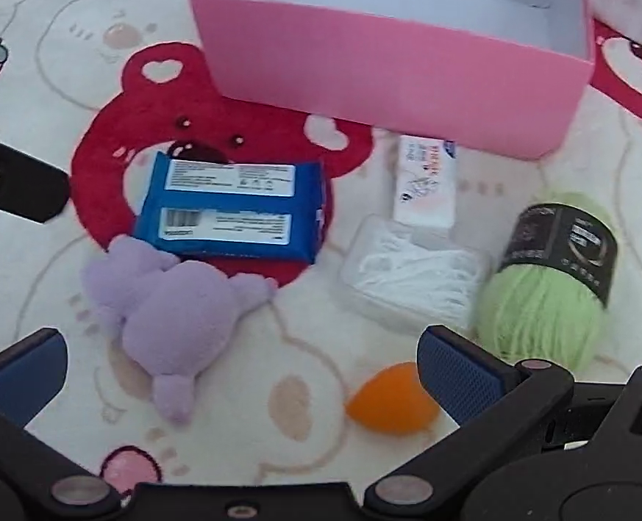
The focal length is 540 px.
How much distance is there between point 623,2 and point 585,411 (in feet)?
1.657

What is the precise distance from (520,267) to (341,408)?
0.424ft

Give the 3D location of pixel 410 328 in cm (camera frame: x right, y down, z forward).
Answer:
(5.5, 4.2, 33.2)

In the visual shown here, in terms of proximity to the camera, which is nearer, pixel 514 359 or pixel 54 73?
pixel 514 359

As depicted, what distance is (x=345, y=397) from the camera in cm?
31.8

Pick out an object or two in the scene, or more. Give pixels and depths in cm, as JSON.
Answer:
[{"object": "small white carton", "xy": [426, 182], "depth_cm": 37.8}, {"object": "purple plush", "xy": [173, 311], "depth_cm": 31.3}, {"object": "orange egg-shaped sponge", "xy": [390, 404], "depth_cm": 29.6}, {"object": "blue snack packet", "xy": [232, 208], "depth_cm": 37.0}, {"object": "open pink box", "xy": [386, 68], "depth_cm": 35.9}, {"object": "green yarn ball", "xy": [544, 300], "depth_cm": 27.4}]

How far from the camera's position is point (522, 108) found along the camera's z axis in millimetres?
351

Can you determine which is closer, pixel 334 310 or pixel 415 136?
pixel 334 310

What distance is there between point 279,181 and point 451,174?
0.404 ft

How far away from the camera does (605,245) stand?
0.290 metres

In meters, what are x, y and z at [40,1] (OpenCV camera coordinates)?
(-0.327, -0.307, 0.535)

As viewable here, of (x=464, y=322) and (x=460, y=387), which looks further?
(x=464, y=322)

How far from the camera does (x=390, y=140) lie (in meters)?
0.420

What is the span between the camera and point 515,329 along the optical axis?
0.280 m

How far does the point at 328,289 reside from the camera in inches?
14.07

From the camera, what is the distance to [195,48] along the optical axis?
0.477 m

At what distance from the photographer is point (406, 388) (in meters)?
0.293

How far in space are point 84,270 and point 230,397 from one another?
0.141m
